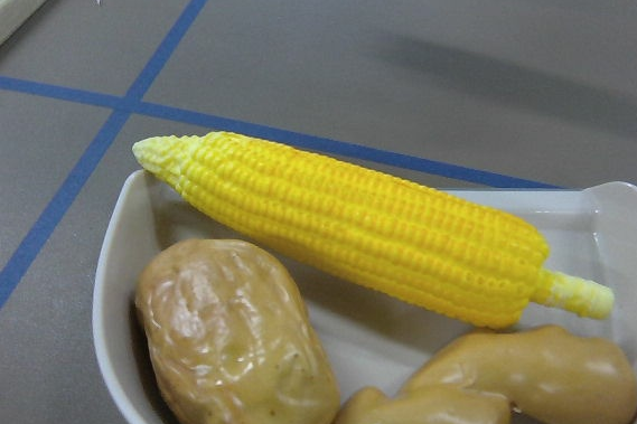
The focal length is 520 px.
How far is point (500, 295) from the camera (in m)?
0.201
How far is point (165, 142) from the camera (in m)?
0.226
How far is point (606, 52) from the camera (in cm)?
35.6
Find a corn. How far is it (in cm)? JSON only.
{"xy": [464, 260], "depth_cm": 19.7}
